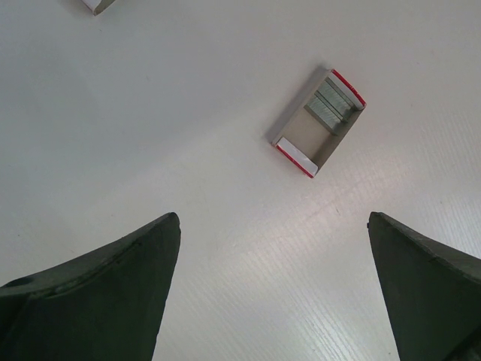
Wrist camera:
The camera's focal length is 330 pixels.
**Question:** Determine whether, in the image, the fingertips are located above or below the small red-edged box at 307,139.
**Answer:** Below

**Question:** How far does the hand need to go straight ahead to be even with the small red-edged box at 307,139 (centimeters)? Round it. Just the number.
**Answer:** 9

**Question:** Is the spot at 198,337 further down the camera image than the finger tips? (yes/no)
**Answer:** Yes

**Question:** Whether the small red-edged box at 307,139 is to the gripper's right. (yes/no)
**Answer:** Yes

